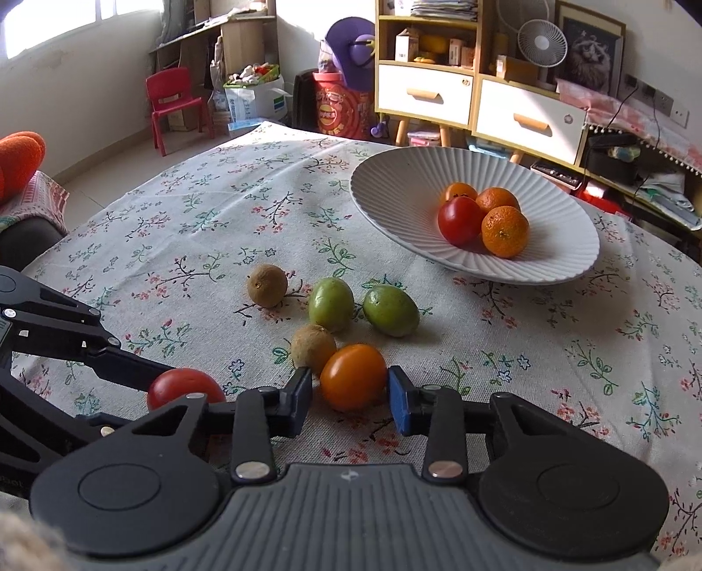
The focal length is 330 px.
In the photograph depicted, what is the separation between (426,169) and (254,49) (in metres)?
1.75

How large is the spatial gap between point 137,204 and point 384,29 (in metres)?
1.08

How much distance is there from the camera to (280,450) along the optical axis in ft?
0.45

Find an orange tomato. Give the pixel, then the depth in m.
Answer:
[353,377], 0.129 m

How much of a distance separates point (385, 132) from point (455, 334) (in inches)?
47.60

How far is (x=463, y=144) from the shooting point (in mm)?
1075

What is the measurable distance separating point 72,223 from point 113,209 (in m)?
1.16

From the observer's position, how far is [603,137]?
0.67 m

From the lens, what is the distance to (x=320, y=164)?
0.35 meters

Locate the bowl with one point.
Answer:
(395, 185)

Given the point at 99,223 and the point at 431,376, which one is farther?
the point at 99,223

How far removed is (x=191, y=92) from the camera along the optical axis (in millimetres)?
1543

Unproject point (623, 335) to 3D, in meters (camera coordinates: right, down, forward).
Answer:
(0.195, 0.026, 0.169)

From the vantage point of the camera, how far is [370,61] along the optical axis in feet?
3.32

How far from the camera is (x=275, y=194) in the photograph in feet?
1.00

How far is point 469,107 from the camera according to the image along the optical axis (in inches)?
35.30

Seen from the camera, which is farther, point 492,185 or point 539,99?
point 539,99

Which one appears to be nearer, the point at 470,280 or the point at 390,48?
the point at 470,280

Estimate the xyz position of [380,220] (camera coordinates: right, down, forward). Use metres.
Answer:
(0.020, -0.050, 0.203)
